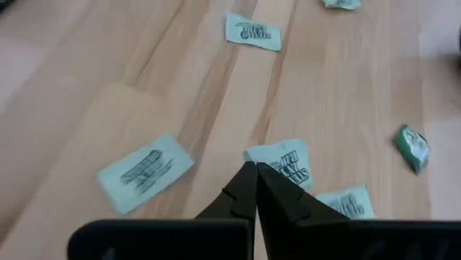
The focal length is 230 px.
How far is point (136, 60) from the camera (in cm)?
19.7
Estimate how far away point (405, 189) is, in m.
0.232
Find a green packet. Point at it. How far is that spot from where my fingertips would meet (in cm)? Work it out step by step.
Where the fingertips would meet: at (253, 170), depth ≈ 10.9 cm
Green packet: at (412, 141), depth ≈ 24.9 cm
Ahead = object depth − fingertip depth = 24.9 − 10.9 = 14.0 cm
Right of the fingertips ≈ 18.5 cm
Down from the fingertips ≈ -0.6 cm
Straight-line distance = √(ahead² + right² + down²) = √(14.0² + 18.5² + (-0.6)²) = 23.2 cm
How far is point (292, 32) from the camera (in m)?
0.262
